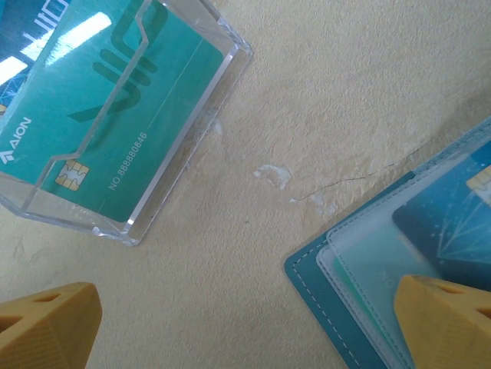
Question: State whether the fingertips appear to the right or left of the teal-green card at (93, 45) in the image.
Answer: Right

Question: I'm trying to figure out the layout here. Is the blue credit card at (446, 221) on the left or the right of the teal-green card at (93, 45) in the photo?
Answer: Right

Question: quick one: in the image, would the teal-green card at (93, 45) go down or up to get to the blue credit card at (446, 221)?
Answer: Down

